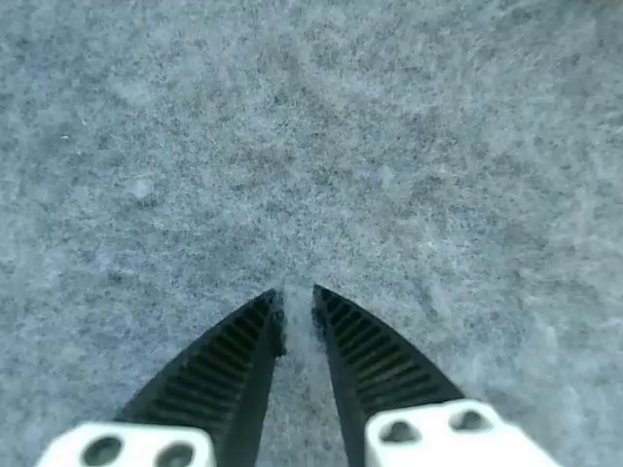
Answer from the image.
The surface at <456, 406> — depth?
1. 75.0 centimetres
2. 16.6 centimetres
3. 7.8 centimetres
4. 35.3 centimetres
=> 3
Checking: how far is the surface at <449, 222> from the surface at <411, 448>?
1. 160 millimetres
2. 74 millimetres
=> 2
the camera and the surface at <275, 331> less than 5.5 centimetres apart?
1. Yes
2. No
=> 2
